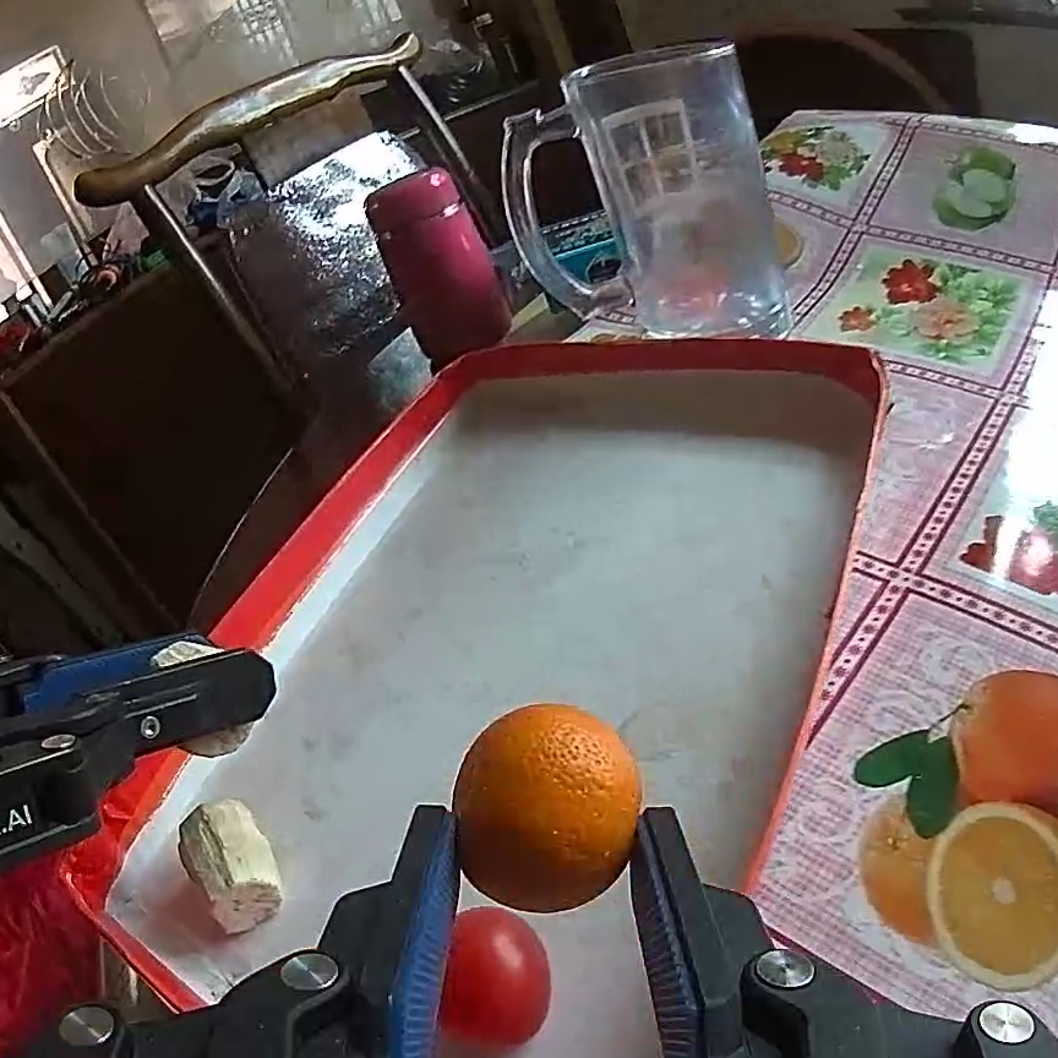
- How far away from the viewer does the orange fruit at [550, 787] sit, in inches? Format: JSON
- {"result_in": 4}
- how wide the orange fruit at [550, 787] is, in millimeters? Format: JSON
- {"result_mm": 29}
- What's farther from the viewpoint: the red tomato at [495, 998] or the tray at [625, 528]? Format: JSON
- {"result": "tray"}
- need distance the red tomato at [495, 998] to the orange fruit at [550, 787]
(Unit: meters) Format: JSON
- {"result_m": 0.07}
